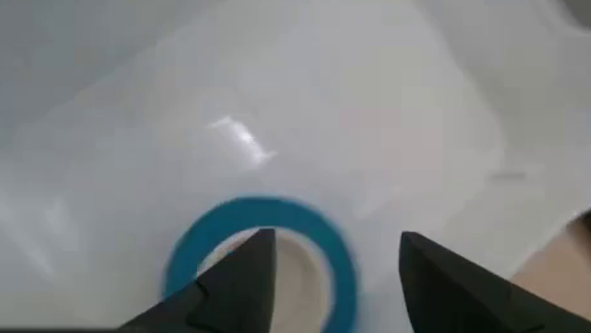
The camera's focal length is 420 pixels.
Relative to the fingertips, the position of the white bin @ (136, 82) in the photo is higher.
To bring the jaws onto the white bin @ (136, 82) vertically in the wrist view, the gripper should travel 0.034 metres up.
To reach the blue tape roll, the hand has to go left.
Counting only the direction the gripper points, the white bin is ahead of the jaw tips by 0.058 metres.
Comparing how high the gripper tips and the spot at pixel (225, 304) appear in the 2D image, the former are higher.
